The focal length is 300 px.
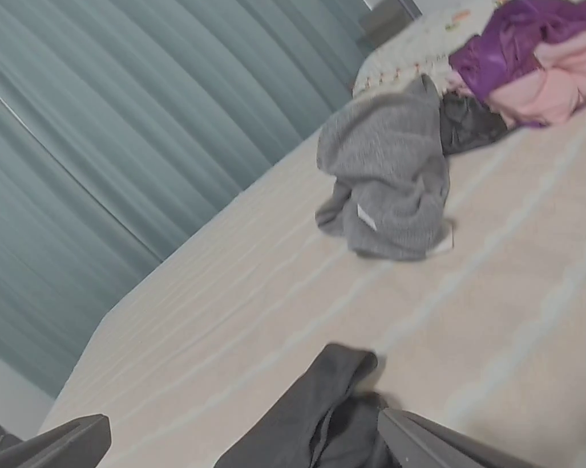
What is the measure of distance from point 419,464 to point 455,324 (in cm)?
15.2

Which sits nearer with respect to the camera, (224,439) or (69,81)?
(224,439)

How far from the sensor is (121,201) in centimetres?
136.6

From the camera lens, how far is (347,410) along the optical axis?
0.585ft

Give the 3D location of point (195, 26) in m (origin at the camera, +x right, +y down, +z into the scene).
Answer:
(-0.409, -0.988, 1.199)

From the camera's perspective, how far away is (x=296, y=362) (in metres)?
0.258

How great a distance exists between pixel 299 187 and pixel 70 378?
1.005 meters

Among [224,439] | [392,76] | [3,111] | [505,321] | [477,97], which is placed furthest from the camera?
[3,111]

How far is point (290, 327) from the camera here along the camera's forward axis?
30.7 cm

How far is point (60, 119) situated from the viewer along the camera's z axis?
3.826 ft

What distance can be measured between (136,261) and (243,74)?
1121 millimetres

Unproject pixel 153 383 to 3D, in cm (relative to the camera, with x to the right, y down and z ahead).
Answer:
(-21.1, 23.1, 38.7)

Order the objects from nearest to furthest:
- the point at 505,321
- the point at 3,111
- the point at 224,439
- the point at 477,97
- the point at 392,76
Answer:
the point at 505,321 → the point at 224,439 → the point at 477,97 → the point at 392,76 → the point at 3,111

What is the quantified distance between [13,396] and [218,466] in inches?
98.42

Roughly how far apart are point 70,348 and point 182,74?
185.5 centimetres

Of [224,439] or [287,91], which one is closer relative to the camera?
[224,439]

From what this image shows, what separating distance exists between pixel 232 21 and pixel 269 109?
463 mm

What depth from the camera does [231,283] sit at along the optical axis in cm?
50.1

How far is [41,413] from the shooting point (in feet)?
4.816

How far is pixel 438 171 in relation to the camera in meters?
0.332

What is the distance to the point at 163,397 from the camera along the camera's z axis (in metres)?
0.338

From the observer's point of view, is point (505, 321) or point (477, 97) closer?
point (505, 321)

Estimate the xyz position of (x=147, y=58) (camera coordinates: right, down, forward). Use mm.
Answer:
(-646, -852, 1194)
